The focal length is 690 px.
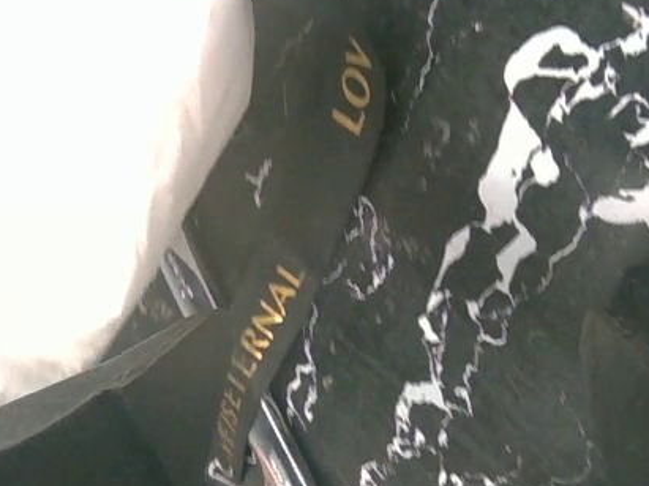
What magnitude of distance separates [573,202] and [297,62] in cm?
8.6

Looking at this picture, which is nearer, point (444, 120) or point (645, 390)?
point (645, 390)

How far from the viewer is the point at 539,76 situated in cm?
14.9

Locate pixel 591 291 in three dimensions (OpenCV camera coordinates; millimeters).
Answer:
(64, 12, 156)

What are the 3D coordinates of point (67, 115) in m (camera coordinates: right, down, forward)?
(-0.056, -0.028, 0.158)

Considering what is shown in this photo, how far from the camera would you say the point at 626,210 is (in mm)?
146

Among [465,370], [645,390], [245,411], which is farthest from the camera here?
[245,411]

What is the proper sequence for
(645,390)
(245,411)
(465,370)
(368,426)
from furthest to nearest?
(245,411), (368,426), (465,370), (645,390)

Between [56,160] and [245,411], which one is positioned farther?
[245,411]

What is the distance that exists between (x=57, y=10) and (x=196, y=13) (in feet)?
0.11

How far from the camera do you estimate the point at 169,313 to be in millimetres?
265

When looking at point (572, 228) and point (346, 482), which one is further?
point (346, 482)

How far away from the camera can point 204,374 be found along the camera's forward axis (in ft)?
0.45

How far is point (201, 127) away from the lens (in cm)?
15.3

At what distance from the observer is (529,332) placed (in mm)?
170

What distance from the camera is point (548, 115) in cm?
15.1

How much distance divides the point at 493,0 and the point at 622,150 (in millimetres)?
45

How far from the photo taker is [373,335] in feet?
0.67

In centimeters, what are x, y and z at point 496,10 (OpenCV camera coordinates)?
(3.9, -5.3, 15.1)

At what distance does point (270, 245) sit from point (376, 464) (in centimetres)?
7.8

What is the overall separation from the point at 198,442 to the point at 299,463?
0.12 m

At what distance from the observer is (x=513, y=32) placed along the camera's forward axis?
0.493ft

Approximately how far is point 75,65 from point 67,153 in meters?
0.02
